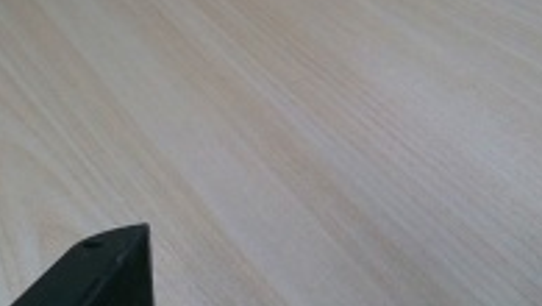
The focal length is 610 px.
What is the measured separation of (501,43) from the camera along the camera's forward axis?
0.557 feet

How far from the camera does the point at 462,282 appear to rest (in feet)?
0.420

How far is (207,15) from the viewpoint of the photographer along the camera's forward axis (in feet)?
0.673

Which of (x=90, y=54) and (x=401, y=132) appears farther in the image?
(x=90, y=54)

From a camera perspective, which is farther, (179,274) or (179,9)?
(179,9)

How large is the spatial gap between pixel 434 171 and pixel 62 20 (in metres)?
0.143

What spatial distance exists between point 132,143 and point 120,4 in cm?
6.7

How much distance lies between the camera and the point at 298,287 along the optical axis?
13.6 cm

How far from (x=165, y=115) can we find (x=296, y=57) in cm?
4.2

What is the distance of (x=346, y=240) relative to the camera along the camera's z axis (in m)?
0.141

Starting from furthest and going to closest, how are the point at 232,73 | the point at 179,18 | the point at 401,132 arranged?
the point at 179,18 → the point at 232,73 → the point at 401,132

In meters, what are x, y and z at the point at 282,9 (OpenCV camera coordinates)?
(0.004, -0.045, 0.199)

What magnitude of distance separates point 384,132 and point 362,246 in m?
0.035

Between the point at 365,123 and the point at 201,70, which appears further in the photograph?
the point at 201,70

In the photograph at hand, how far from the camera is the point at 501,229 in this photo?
13.4cm

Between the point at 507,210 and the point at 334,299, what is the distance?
1.78 inches

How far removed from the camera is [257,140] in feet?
0.546

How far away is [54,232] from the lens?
0.162 m

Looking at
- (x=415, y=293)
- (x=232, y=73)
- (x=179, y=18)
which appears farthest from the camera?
(x=179, y=18)

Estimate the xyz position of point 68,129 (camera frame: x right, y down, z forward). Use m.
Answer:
(-0.060, -0.007, 0.185)

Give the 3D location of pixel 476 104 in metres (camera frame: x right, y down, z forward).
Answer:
(0.054, -0.013, 0.158)

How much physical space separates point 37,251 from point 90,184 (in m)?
0.023

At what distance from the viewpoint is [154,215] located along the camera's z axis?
15.8 centimetres
